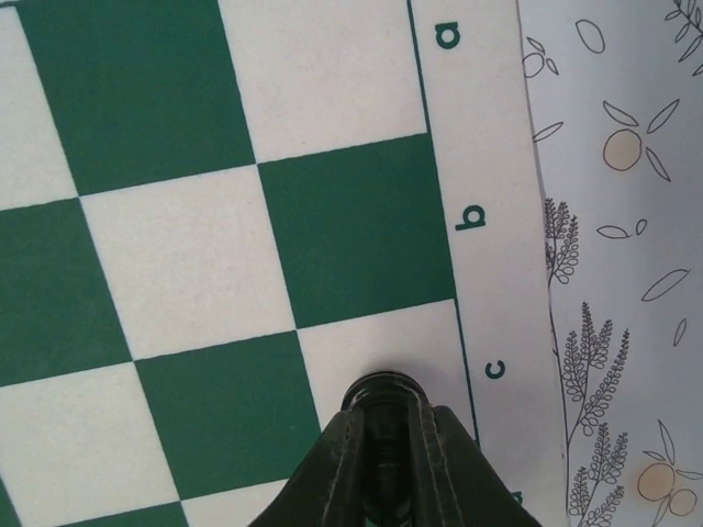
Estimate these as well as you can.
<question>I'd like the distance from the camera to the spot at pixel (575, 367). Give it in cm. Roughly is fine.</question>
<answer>11</answer>
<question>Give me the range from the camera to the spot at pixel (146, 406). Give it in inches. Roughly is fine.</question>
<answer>4</answer>
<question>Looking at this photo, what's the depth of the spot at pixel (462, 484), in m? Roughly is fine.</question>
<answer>0.06</answer>
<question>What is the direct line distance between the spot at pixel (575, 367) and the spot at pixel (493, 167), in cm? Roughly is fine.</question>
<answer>5</answer>
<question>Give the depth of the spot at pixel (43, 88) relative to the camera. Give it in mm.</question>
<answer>97</answer>
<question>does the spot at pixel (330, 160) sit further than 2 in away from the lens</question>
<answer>Yes.</answer>
